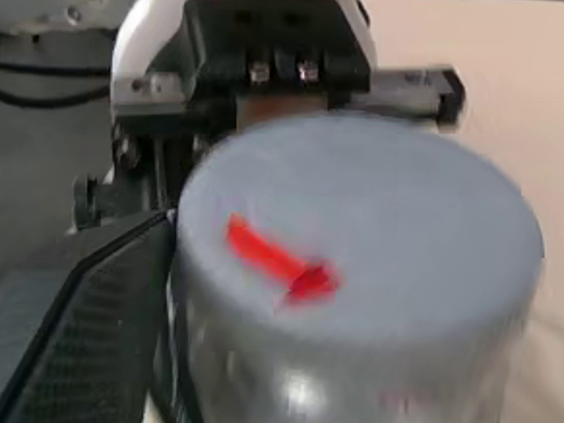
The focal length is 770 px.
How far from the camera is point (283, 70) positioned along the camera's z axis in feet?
0.512

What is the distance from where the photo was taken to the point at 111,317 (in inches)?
3.12

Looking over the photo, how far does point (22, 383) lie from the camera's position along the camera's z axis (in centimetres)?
6.5

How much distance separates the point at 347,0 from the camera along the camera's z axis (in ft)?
0.570

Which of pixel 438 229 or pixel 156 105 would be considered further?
pixel 156 105

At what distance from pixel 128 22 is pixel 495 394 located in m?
0.131

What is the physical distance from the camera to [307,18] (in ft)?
0.546

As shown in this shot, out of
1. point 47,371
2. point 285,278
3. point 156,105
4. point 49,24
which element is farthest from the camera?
point 49,24

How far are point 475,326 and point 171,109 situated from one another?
0.084m

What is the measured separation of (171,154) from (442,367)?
0.087 meters

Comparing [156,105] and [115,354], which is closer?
[115,354]

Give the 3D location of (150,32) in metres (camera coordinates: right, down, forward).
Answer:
(-0.030, -0.042, 0.181)

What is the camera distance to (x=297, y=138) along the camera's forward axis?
0.116 m

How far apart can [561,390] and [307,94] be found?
0.191 m

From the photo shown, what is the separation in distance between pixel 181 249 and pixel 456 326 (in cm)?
3.5

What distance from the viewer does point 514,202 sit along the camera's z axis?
10.3cm

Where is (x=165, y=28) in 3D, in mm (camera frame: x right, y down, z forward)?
(-26, -42, 179)

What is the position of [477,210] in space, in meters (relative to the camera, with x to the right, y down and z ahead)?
(0.026, 0.000, 0.101)

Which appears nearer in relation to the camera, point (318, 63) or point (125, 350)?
point (125, 350)

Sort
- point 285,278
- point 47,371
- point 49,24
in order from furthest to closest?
1. point 49,24
2. point 285,278
3. point 47,371

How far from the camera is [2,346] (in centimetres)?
6.9

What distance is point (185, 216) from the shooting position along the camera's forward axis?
101 millimetres
